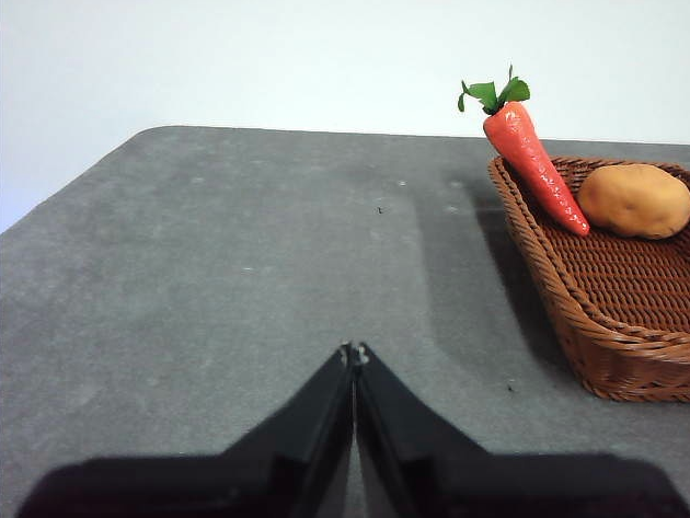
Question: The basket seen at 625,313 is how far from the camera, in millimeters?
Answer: 350 mm

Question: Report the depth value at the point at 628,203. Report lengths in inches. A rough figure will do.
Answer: 17 in

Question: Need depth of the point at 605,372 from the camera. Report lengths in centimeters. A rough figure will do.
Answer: 28 cm

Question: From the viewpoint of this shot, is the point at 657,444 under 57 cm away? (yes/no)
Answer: yes

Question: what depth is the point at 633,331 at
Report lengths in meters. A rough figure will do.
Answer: 0.25 m

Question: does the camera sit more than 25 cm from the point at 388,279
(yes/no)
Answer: yes

